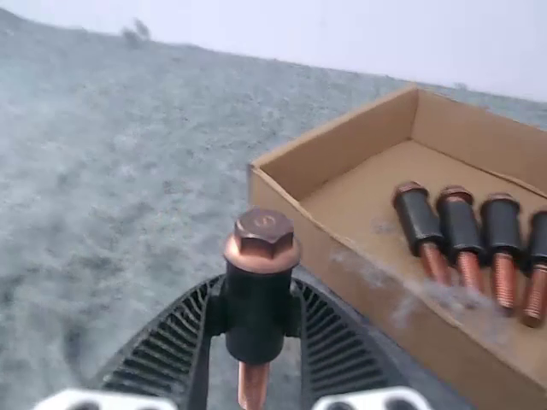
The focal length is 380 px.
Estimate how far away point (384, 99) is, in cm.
24.2
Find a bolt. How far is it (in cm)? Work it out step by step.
Pixel: (419, 219)
Endpoints: (407, 241), (439, 229)
Apparent span = √((439 - 407)² + (241 - 229)²) = 34 px
Physical span ≈ 1.6 cm
Distance from the camera = focal length × physical span / apparent span = 380 × 1.6 / 34 = 17.9 cm
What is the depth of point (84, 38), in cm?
44.2
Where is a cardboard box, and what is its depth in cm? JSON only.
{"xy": [333, 178], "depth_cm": 24.0}
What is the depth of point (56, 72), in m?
0.37
